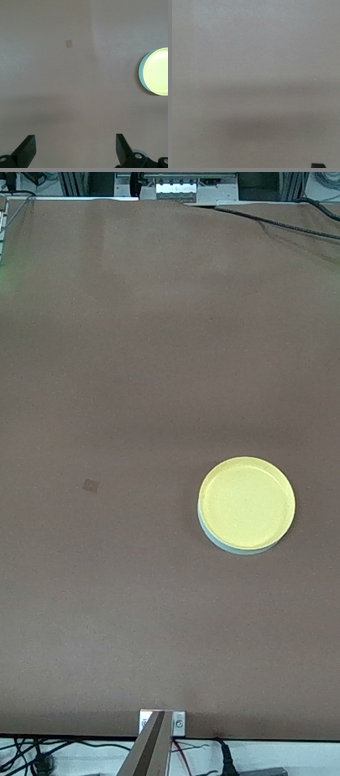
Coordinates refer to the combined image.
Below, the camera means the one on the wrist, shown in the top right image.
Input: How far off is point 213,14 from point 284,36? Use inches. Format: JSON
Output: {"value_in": 6}
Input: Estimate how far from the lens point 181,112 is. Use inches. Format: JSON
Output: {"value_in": 22}
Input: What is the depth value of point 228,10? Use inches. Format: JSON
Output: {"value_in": 21}
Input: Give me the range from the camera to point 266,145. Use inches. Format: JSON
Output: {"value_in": 23}
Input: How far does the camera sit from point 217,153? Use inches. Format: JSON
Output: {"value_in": 23}
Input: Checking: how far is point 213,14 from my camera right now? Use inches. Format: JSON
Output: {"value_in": 21}
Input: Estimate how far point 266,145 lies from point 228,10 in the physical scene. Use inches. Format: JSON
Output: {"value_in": 12}
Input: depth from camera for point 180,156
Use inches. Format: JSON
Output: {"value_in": 23}
